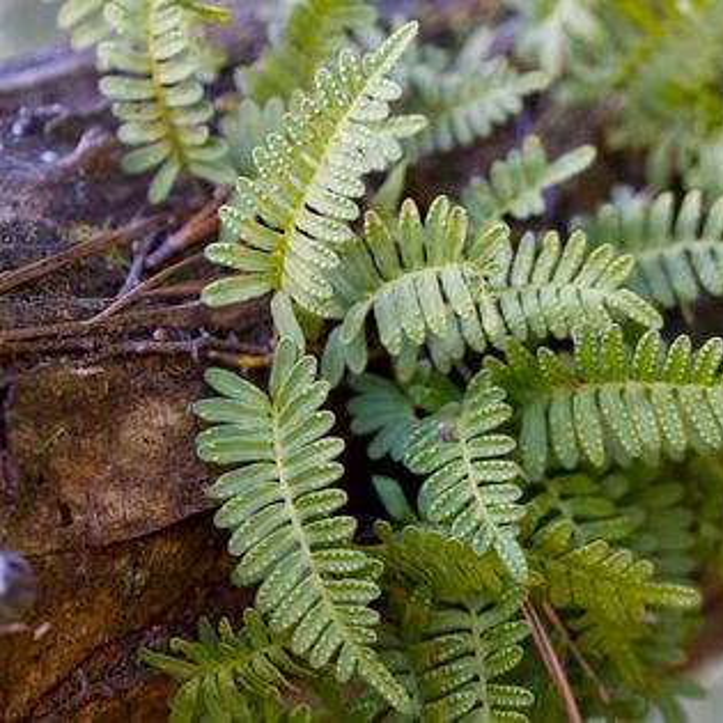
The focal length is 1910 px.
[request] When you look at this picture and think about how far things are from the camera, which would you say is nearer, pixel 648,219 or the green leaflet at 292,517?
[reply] green leaflet at 292,517
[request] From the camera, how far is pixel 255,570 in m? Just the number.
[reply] 0.432
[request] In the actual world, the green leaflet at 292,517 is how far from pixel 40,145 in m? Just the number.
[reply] 0.140
